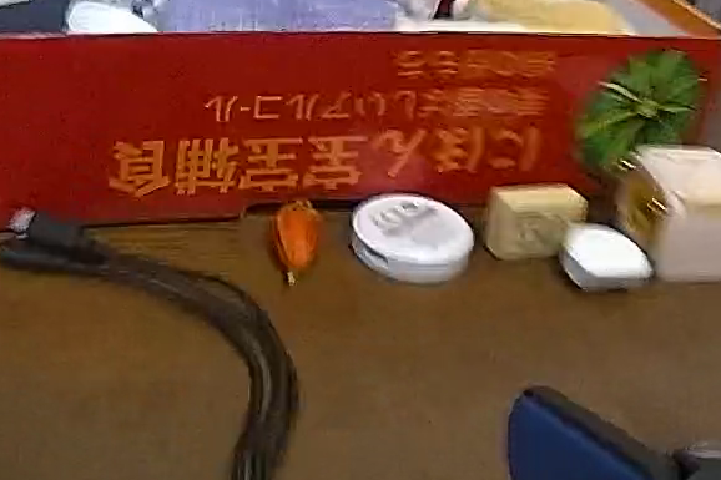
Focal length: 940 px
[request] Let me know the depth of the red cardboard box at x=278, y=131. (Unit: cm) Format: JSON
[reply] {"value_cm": 30.1}
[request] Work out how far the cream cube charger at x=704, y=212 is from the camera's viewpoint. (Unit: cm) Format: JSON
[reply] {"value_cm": 28.5}
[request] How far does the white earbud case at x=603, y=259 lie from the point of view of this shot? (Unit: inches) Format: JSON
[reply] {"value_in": 11.2}
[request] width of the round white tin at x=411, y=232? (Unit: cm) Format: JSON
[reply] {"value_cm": 4.1}
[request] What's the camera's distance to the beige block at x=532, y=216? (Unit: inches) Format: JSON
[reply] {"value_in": 11.8}
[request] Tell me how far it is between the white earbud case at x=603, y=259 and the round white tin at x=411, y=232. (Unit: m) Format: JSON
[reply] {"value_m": 0.065}
